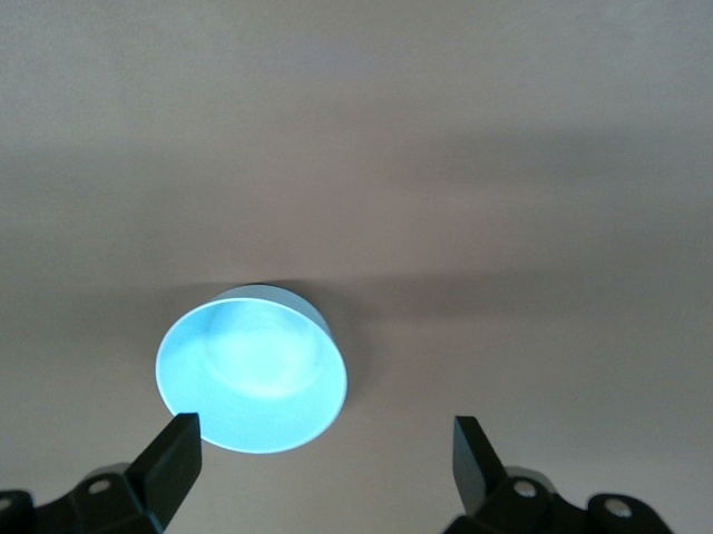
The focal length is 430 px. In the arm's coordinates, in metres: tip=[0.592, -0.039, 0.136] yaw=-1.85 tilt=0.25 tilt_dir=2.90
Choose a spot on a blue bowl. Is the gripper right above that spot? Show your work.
Blue bowl: pixel (252, 378)
Where the gripper would land: (338, 282)
Error right in the image: about -0.067 m
Error up in the image: about -0.076 m
Image right, in the arm's axes = (cos(yaw), sin(yaw)) = (cos(-1.85), sin(-1.85)) = (-0.276, -0.961)
Image up, in the arm's axes = (-sin(yaw), cos(yaw)) = (0.961, -0.276)
Move = error right * image right + error up * image up = -0.067 * (-0.276, -0.961) + (-0.076) * (0.961, -0.276) = (-0.055, 0.085) m
Goal = tip + move = (0.592, -0.039) + (-0.055, 0.085) = (0.537, 0.046) m
Distance to move = sqrt((-0.055)^2 + 0.085^2) = 0.101 m
Lined up (within 0.02 m)? 0.101 >= 0.02, so no
